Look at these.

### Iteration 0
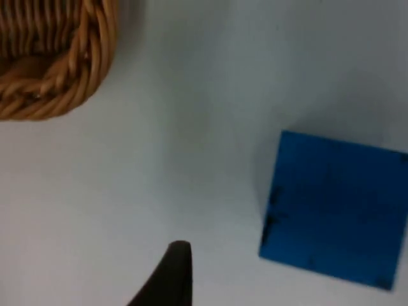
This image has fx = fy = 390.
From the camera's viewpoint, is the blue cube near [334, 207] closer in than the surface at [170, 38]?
Yep

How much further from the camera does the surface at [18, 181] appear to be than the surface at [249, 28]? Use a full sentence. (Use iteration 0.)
The surface at [18, 181] sits deeper in the scene than the surface at [249, 28], by 1.2 inches.

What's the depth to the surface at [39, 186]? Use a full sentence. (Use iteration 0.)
Relative to the camera, the surface at [39, 186] sits at a depth of 8.8 inches.


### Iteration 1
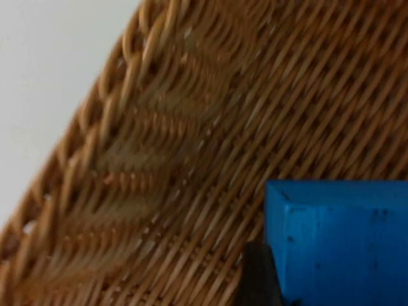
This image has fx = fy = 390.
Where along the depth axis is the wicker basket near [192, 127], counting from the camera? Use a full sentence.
The wicker basket near [192, 127] has a depth from the camera of 6.2 inches.

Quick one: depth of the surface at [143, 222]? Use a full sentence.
The distance from the camera to the surface at [143, 222] is 6.2 inches.

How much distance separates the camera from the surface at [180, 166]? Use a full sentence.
The camera is separated from the surface at [180, 166] by 6.4 inches.

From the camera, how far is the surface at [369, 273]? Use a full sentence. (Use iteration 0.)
From the lens, the surface at [369, 273] is about 5.6 inches away.

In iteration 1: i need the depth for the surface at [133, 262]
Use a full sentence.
Seen from the camera, the surface at [133, 262] lies at a depth of 6.3 inches.

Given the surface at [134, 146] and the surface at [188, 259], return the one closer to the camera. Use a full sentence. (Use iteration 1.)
Looking at the surface at [134, 146] and the surface at [188, 259], what sits nearer the lens is the surface at [134, 146].

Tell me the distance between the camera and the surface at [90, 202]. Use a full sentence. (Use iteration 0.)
The depth of the surface at [90, 202] is 8.6 inches.

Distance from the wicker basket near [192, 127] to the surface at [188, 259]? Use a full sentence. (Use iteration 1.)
From the surface at [188, 259] to the wicker basket near [192, 127] it is 2.1 inches.

